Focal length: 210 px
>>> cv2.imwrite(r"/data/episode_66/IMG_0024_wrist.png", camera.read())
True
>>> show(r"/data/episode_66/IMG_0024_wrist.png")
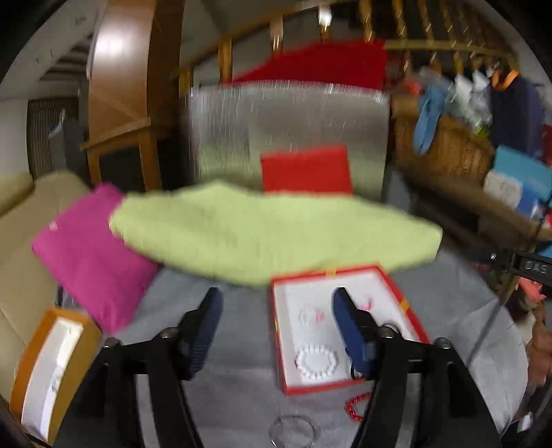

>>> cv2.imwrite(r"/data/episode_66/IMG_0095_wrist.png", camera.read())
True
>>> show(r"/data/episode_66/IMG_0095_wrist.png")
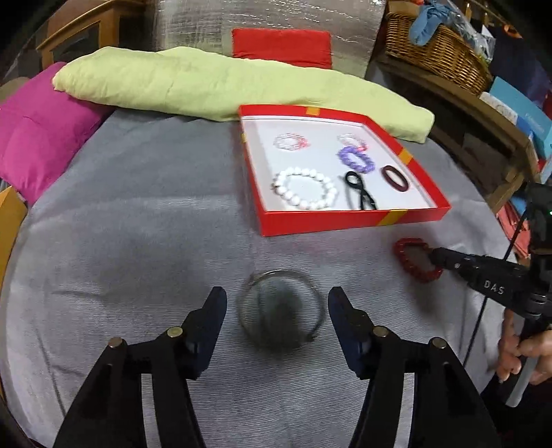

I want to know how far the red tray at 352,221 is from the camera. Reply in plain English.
0.192 meters from the camera.

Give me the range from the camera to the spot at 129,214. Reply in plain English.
Somewhere near 0.181 meters.

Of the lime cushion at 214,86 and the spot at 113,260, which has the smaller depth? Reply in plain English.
The spot at 113,260 is in front.

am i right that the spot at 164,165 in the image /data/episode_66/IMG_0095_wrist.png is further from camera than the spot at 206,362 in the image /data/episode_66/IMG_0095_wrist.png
Yes.

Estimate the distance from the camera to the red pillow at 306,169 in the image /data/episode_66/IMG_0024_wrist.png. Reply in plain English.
Around 0.908 meters.

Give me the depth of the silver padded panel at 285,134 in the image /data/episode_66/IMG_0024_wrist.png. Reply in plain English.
Somewhere near 0.901 meters.

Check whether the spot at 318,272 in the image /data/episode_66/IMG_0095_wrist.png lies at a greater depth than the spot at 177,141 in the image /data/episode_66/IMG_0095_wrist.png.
No.

